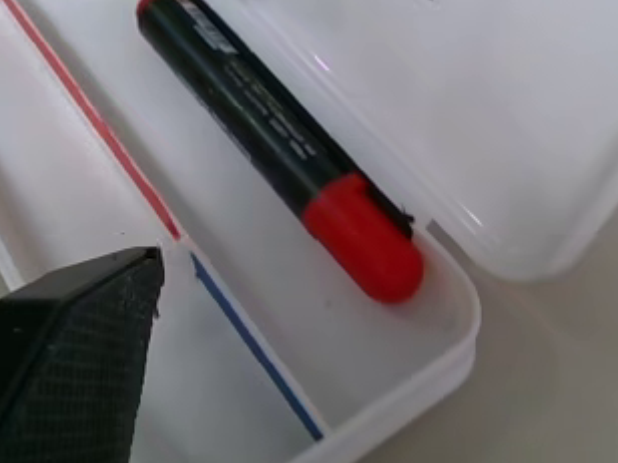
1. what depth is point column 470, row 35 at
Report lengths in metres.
It's about 0.183 m away.
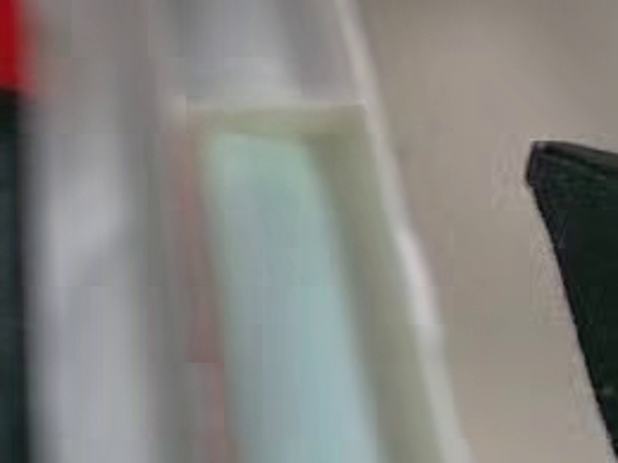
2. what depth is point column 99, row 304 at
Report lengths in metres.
It's about 0.177 m away.
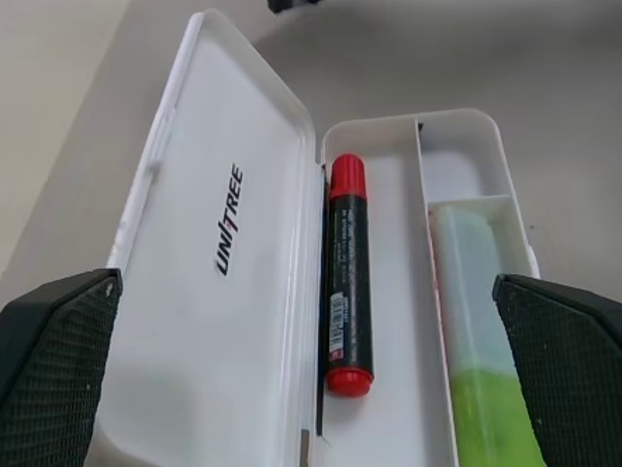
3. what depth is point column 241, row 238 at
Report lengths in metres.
It's about 0.206 m away.
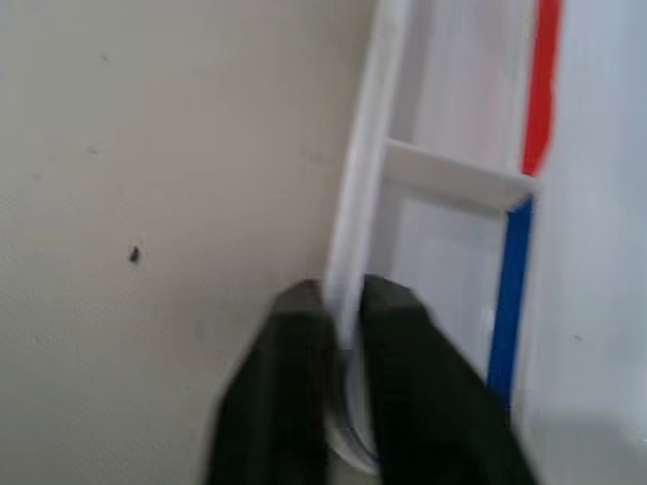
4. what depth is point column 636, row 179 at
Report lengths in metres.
It's about 0.128 m away.
